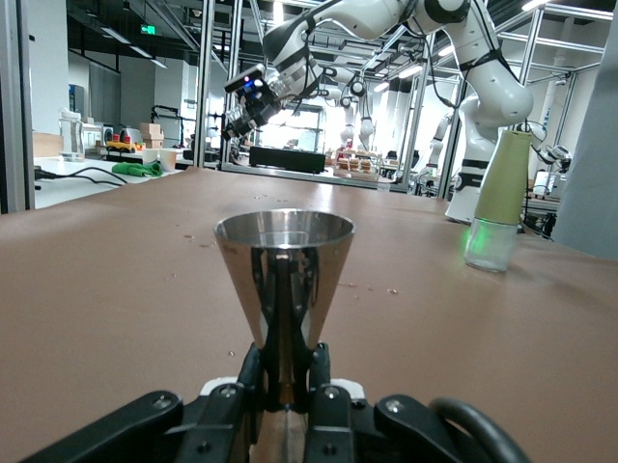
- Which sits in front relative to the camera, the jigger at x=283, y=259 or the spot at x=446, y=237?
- the jigger at x=283, y=259
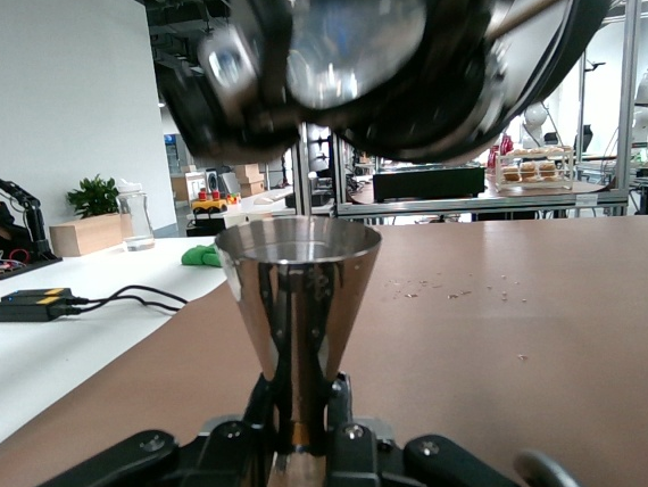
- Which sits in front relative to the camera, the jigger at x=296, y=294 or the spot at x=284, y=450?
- the jigger at x=296, y=294
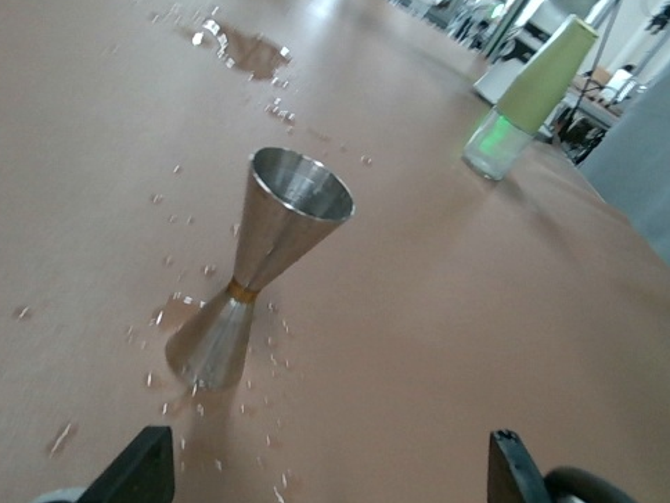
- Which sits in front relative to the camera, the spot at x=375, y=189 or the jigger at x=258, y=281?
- the jigger at x=258, y=281
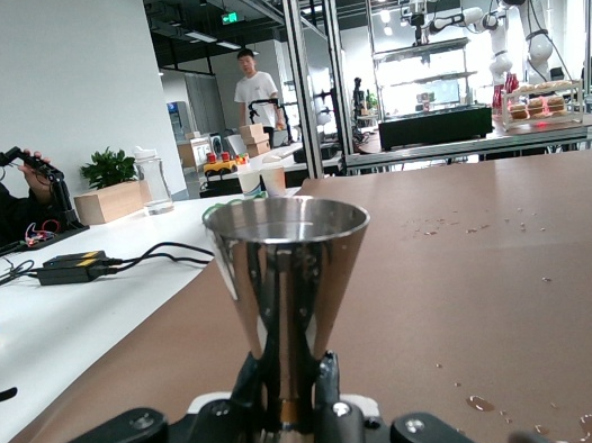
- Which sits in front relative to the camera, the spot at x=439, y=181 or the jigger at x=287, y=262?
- the jigger at x=287, y=262
